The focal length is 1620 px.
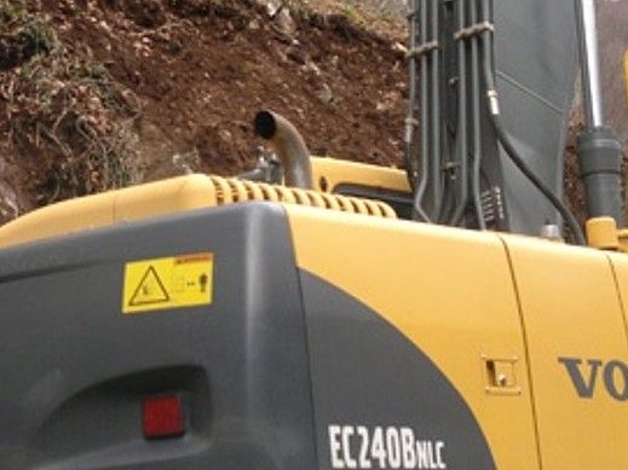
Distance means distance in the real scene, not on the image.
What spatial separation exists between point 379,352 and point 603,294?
93cm

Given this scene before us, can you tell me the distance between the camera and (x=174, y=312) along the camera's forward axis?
3.48 m

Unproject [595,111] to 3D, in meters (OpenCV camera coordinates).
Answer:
(0.85, -0.38, 5.06)

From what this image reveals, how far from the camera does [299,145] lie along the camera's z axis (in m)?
4.76

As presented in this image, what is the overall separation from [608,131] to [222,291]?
1900 mm

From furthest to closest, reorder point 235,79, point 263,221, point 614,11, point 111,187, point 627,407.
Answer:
point 614,11, point 235,79, point 111,187, point 627,407, point 263,221

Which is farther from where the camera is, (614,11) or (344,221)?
(614,11)

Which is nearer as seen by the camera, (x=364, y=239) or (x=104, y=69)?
(x=364, y=239)

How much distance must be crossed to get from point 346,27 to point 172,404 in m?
6.95

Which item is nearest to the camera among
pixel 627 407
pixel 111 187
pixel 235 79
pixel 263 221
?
pixel 263 221

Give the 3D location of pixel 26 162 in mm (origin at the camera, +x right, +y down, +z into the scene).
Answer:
(-1291, -325, 7183)

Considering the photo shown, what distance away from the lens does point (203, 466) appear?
132 inches

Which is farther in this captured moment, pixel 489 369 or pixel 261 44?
pixel 261 44

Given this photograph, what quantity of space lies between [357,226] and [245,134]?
4.96m

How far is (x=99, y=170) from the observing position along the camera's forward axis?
7485 mm

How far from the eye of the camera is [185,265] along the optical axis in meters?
3.51

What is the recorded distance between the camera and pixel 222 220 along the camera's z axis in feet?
11.5

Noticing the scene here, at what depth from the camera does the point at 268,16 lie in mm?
9699

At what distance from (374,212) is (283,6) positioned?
5.59 meters

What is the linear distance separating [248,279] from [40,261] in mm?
582

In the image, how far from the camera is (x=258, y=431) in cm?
333

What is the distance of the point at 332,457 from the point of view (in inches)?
134

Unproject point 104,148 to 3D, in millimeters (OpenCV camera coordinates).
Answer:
(-976, -406, 7503)
